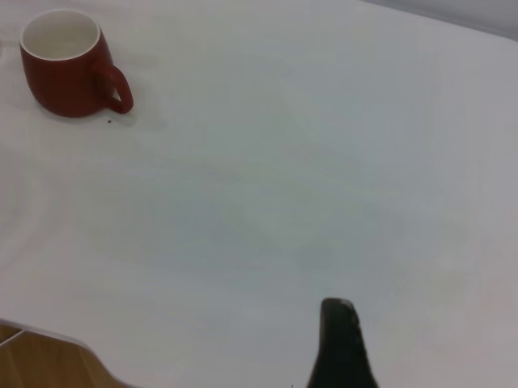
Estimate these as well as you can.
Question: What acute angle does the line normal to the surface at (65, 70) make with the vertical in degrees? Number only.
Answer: 81

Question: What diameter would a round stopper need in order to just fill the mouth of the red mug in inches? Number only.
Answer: 3.1

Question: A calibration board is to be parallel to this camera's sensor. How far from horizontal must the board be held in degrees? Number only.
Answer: 32

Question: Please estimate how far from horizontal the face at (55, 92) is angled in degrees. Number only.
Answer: 88

